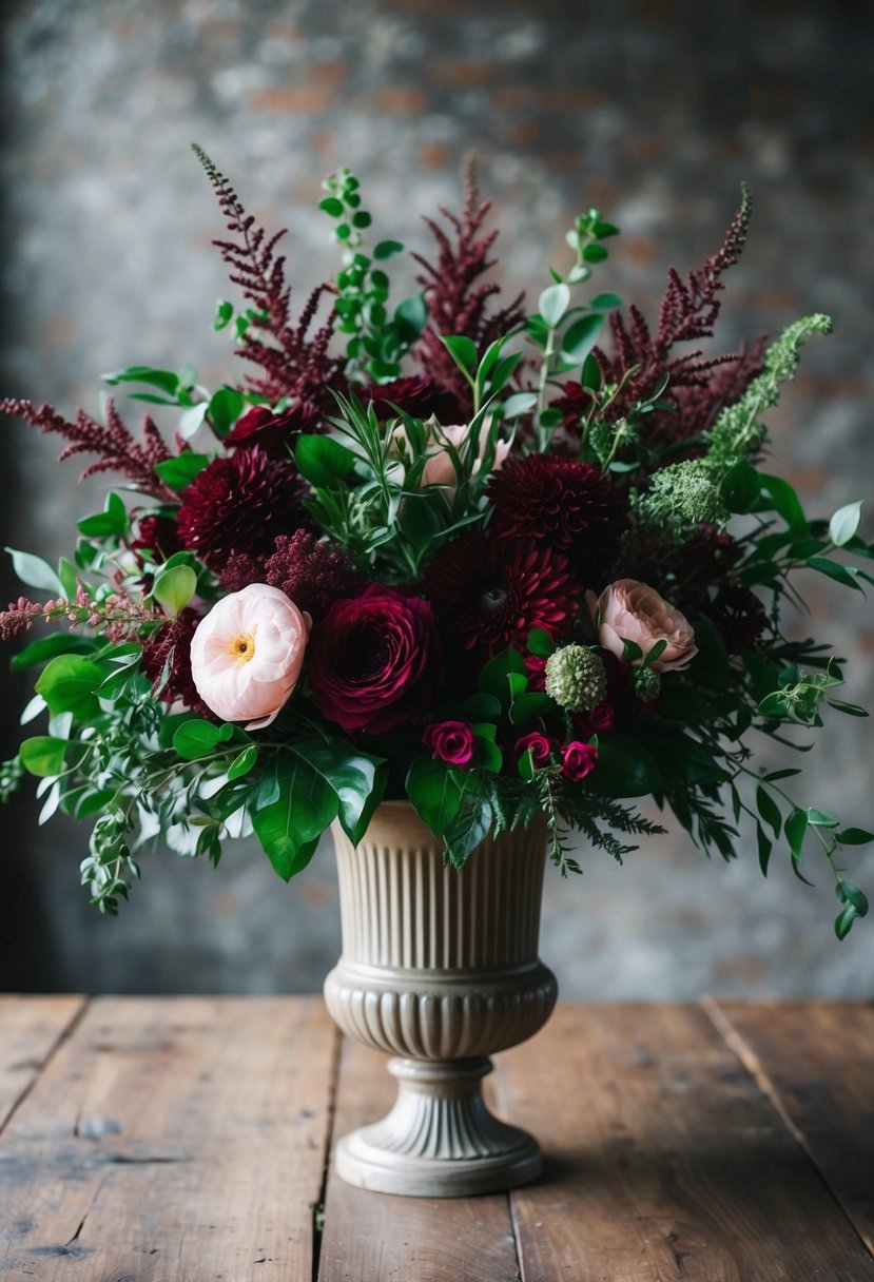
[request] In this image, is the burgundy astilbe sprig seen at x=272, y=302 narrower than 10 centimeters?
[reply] yep
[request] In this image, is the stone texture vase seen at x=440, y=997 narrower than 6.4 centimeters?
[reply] nope
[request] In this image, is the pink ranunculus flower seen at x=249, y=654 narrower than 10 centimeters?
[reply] yep
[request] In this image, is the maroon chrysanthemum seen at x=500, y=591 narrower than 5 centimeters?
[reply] nope
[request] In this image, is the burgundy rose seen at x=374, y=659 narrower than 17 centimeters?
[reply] yep
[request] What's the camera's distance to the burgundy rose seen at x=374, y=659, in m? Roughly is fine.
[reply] 1.01 meters
